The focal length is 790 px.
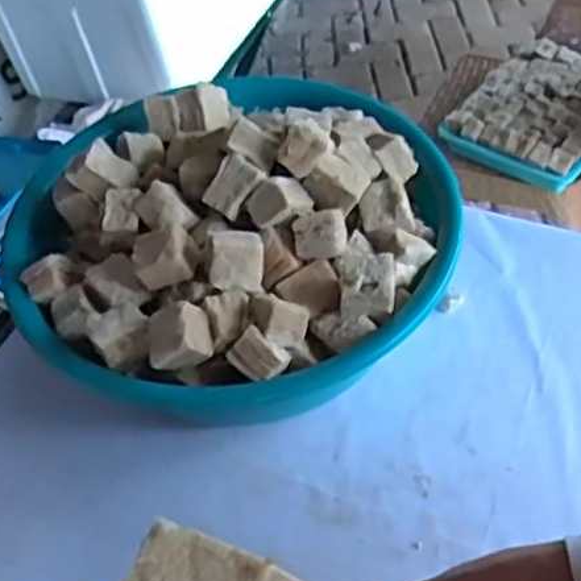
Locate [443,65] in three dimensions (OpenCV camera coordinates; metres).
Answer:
(0.466, -0.683, 2.404)

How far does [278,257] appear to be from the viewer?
1.891 feet

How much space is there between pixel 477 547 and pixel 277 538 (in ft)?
0.48

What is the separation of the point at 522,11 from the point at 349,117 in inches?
78.44

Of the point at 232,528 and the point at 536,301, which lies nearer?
the point at 232,528

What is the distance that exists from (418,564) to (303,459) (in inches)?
4.79

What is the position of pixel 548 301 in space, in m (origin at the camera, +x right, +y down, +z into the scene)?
(0.230, 0.009, 0.691)

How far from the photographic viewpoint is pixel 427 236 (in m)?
0.60

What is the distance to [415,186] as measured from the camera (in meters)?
0.64

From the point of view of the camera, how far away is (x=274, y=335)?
0.54 m

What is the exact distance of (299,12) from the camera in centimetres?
266.4

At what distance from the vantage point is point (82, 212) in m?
0.65

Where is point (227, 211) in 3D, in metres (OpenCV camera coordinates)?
(-0.046, -0.058, 0.587)

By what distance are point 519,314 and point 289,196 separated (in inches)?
9.86

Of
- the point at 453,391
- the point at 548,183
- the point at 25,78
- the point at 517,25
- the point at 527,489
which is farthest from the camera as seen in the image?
the point at 517,25

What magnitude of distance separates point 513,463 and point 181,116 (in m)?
0.40

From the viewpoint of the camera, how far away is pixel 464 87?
61.11 inches

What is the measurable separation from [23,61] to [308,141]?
1.31 meters

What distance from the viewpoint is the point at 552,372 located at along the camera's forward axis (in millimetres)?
649

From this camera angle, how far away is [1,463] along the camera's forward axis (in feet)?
2.10

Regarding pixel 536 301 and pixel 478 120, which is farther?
pixel 478 120

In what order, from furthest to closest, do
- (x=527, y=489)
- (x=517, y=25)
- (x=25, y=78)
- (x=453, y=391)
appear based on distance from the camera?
(x=517, y=25), (x=25, y=78), (x=453, y=391), (x=527, y=489)

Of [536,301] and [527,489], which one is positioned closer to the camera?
[527,489]
